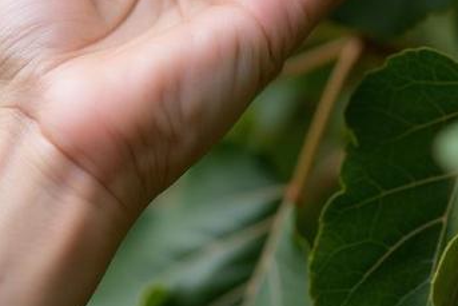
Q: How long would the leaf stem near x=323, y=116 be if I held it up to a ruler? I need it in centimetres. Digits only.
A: 6.3
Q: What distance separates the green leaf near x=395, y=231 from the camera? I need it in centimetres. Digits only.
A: 45.4
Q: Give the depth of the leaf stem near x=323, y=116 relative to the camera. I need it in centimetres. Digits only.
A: 55.1
